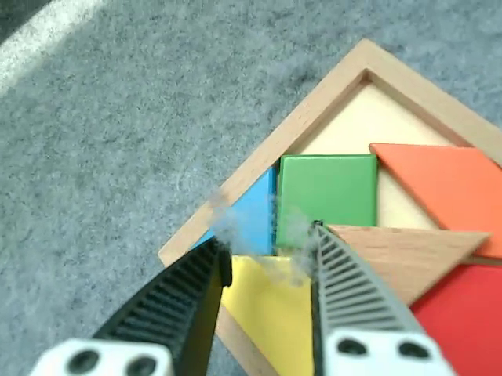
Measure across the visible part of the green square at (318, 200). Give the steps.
Physical size ~ 3.4 cm
Opposite edges: (278, 200), (376, 200)
Apparent size = 376 - 278 = 98 px
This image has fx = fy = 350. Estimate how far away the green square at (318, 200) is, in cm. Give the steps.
Distance from the camera = focal length * physical size / apparent size = 350 * 3.4 / 98 = 12.1 cm
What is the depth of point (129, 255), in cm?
15.8
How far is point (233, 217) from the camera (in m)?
0.133
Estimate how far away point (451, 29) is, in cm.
13.7
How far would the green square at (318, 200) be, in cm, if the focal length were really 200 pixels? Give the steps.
Distance from the camera = focal length * physical size / apparent size = 200 * 3.4 / 98 = 6.9 cm
